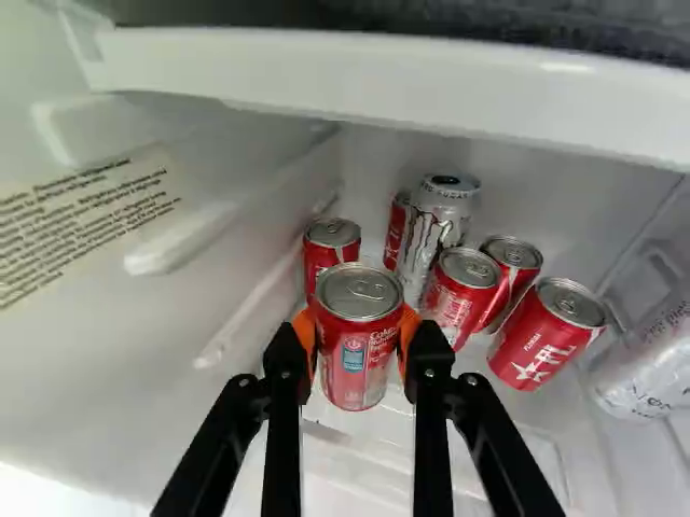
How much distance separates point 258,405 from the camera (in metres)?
0.12

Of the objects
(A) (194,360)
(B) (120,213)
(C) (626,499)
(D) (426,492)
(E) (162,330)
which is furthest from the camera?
(C) (626,499)

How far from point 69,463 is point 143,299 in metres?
0.08

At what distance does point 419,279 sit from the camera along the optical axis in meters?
0.27

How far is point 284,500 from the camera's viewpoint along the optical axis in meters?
0.08

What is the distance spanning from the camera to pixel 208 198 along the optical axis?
5.63 inches

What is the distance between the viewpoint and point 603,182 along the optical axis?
27.8cm

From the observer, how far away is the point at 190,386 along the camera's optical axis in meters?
0.17

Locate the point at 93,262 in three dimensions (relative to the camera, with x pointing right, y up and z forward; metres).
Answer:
(-0.102, 0.003, 0.098)

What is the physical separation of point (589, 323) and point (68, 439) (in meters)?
0.31

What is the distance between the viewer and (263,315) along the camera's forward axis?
0.764 ft

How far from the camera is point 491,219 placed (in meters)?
0.33

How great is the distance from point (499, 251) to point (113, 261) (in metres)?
0.28

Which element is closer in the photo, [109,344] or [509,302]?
[109,344]

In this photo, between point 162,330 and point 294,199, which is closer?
point 162,330

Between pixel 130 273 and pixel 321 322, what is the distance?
93 millimetres

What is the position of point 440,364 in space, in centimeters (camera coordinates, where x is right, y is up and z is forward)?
(4.4, -5.0, 13.4)

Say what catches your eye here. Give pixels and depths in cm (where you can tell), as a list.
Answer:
- white ledge [323,70]
- silver can [438,220]: 23.2 cm
- pale container [652,361]
- red can [359,361]: 15.8 cm
